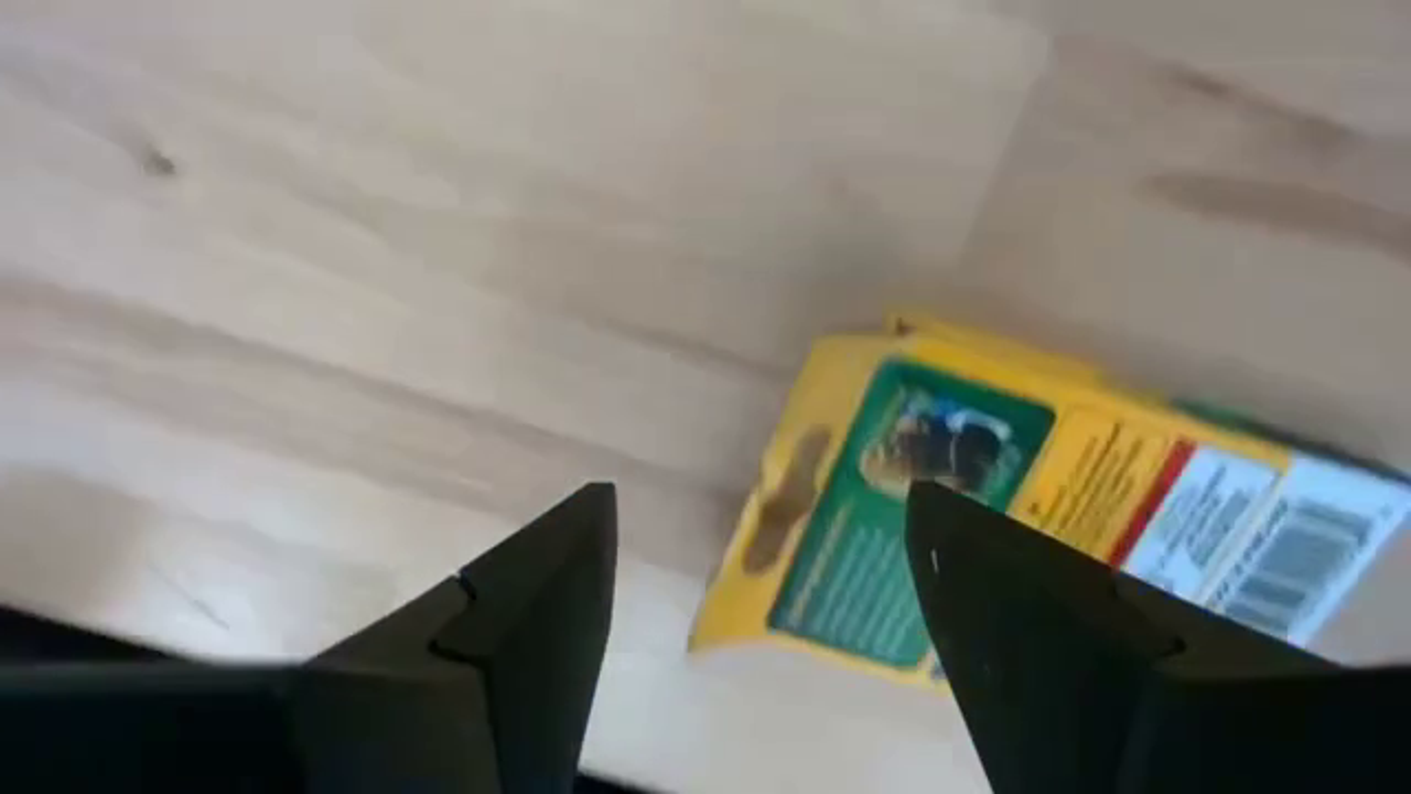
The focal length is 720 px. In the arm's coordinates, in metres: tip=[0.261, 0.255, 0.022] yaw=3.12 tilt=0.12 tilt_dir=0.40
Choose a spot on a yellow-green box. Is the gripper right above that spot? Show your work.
Yellow-green box: pixel (1074, 477)
Where the gripper would land: (774, 447)
Error right in the picture ≈ 0.053 m
Error up in the picture ≈ -0.004 m
Picture right, in the arm's axes = (cos(yaw), sin(yaw)) = (cos(3.12), sin(3.12)) = (-1.000, 0.022)
Picture up, in the arm's axes = (-sin(yaw), cos(yaw)) = (-0.022, -1.000)
Move = error right · picture right + error up · picture up = 0.053 · (-1.000, 0.022) + (-0.004) · (-0.022, -1.000) = (-0.053, 0.005) m
Target = tip + move = (0.261, 0.255) + (-0.053, 0.005) = (0.208, 0.260) m
Length of the move = √((-0.053)² + 0.005²) = 0.053 m
Lined up (within 0.02 m)? 0.053 ≥ 0.02, so no
